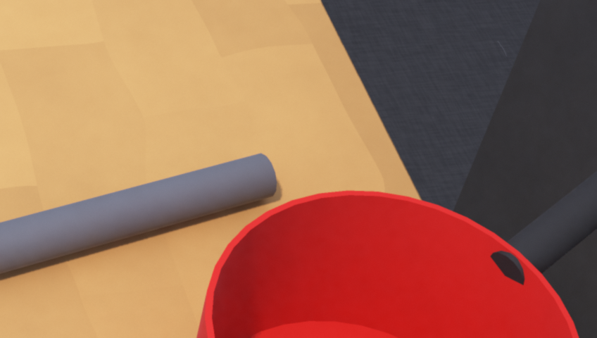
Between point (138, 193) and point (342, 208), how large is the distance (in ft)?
0.397

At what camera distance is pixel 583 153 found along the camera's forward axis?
1.090 meters

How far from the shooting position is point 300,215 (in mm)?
712

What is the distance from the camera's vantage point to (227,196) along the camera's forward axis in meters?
0.806

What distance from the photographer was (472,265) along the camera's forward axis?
0.732 meters

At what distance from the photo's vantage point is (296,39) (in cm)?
94.0

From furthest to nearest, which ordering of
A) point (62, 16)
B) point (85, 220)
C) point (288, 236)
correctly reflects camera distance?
point (62, 16) → point (85, 220) → point (288, 236)

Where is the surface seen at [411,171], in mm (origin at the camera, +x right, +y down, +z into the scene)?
(152, 3, 2054)

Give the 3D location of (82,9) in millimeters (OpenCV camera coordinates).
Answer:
(-129, -96, 916)

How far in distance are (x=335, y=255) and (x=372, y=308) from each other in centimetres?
4.5

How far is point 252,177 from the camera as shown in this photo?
2.666ft

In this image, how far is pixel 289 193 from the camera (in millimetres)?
844

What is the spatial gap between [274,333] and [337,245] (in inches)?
2.41

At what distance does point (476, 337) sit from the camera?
29.58 inches

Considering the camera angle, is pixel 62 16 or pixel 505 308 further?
pixel 62 16

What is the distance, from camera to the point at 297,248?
2.394ft

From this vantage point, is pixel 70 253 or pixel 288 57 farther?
pixel 288 57

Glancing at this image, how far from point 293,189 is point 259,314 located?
114 mm

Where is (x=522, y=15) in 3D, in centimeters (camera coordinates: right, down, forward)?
(34.5, -23.7, 235.8)

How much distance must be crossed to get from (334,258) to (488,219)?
503 mm

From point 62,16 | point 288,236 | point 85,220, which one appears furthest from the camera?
point 62,16
